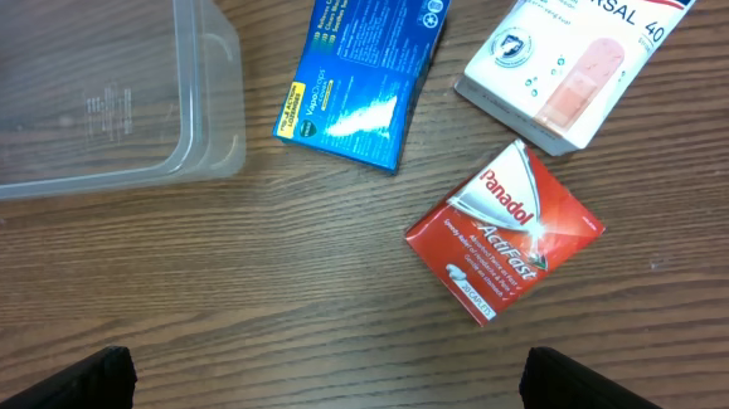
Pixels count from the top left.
(1) How far does the camera sit from the red box at (509,225) in cm? Return JSON.
Solution: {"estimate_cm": 23.4}
(2) What's the depth of the blue box at (346,110) in this frame in cm? Return JSON.
Solution: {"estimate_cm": 24.8}
(3) width check, the red box at (509,225) vs 20 cm: is it wider
Return JSON.
Solution: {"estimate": false}
